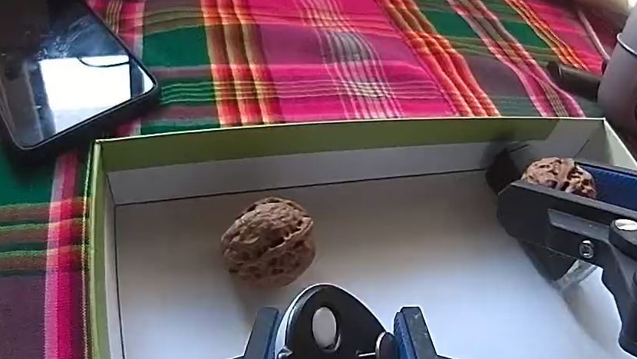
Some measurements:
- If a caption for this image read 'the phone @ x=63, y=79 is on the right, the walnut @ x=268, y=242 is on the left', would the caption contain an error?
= yes
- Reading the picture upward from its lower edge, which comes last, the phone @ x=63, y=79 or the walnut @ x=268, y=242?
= the phone
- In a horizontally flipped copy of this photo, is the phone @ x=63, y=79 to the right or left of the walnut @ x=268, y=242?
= right
